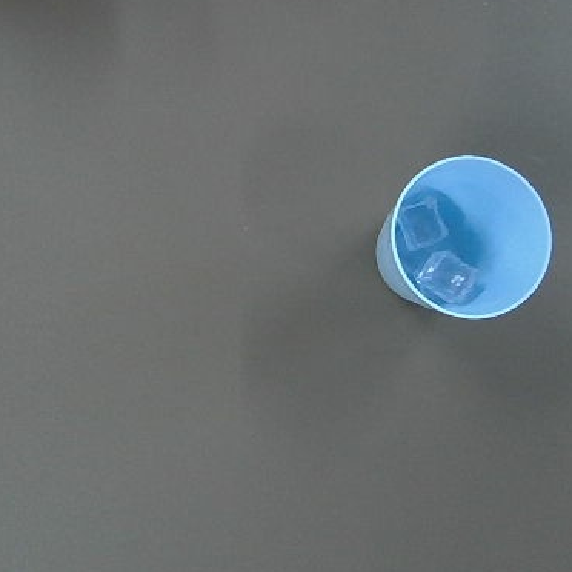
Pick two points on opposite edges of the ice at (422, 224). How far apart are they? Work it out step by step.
True size ≈ 2.4 cm
Endpoints: (413, 203), (431, 244)
Size in pixels = sqrt((431 - 413)^2 + (244 - 203)^2) = 45 px
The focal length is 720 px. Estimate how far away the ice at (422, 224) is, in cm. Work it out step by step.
Distance from the camera = focal length * true size / size in pixels = 720 * 2.4 / 45 = 38.4 cm
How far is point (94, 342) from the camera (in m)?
0.399
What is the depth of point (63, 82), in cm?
41.7
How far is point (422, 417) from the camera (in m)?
0.403
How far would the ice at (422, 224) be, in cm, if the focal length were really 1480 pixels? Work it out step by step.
Distance from the camera = focal length * true size / size in pixels = 1480 * 2.4 / 45 = 78.9 cm
